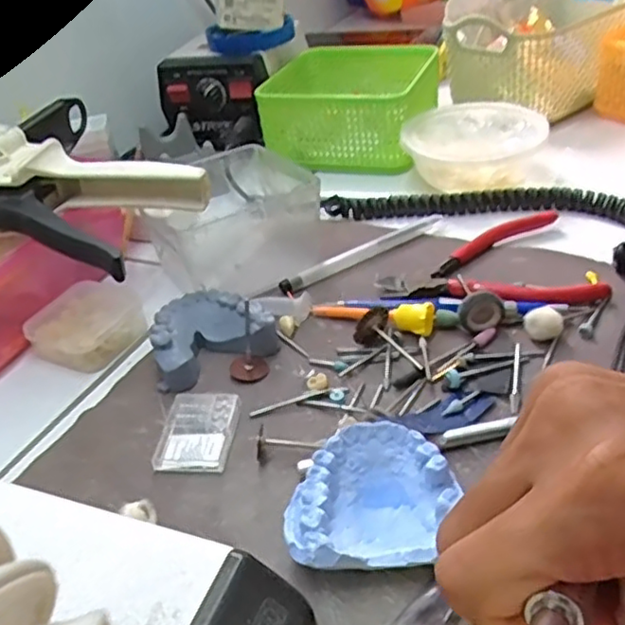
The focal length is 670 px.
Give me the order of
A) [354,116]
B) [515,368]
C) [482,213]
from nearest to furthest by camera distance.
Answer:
[515,368]
[482,213]
[354,116]

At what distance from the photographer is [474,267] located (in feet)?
1.38

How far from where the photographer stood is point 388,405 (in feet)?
1.08

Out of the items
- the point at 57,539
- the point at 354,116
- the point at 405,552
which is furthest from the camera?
the point at 354,116

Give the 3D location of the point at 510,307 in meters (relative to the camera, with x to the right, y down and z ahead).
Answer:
(0.109, -0.003, 0.367)

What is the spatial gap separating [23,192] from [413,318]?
0.752 feet

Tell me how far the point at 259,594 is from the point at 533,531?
81mm

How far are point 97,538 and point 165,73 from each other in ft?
1.52

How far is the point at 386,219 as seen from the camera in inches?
18.79

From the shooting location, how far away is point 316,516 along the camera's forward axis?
0.25 meters

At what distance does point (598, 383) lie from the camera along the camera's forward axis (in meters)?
0.17

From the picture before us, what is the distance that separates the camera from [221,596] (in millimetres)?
183

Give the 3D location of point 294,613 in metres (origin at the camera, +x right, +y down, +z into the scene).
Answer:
(-0.005, 0.086, 0.191)

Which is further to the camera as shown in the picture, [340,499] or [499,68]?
[499,68]

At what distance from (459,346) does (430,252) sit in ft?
0.31

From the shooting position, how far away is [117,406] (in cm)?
35.1

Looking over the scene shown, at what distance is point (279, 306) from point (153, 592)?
0.719 ft

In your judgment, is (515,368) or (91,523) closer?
(91,523)

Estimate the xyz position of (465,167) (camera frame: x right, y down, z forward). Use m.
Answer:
(0.106, -0.101, 0.462)

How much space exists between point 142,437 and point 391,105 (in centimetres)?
31.0

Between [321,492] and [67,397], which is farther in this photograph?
[67,397]

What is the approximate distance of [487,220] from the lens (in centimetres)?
46.1

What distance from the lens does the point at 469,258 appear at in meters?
0.42
